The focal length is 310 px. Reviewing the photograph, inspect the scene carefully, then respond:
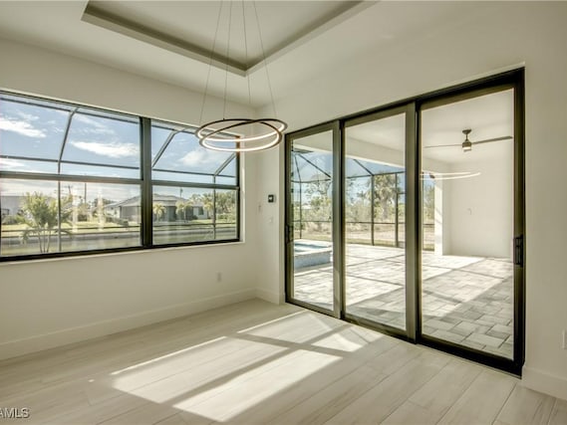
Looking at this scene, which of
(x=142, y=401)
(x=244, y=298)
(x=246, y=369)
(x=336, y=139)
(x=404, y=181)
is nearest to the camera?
(x=142, y=401)

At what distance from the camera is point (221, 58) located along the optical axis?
354cm

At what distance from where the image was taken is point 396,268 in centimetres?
335

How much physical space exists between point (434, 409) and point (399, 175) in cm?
210

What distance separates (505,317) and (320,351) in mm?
1627

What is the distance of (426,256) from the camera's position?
10.3 ft

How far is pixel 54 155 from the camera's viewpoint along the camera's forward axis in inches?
125

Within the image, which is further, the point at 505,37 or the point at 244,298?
the point at 244,298

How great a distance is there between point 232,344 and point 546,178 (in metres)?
3.03

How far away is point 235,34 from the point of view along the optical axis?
3.10m

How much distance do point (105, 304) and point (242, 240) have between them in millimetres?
1997

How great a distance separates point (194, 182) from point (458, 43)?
3.35m

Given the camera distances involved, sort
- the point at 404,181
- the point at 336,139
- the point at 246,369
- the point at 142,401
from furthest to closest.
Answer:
the point at 336,139, the point at 404,181, the point at 246,369, the point at 142,401

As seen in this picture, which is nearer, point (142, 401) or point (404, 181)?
point (142, 401)

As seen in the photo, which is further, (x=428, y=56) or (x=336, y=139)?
(x=336, y=139)

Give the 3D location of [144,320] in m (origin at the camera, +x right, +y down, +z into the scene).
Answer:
(-1.67, 1.31, 3.66)

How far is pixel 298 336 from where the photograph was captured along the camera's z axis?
3.29m

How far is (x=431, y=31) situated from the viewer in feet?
9.28

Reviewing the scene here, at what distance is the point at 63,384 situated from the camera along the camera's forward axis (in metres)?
2.39

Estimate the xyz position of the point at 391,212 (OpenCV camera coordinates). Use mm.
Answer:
(1168, 0, 3352)

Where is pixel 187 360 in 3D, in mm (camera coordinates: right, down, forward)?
(-871, 1350, 2774)

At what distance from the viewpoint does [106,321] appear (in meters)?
3.38

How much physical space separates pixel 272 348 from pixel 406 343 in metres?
1.35
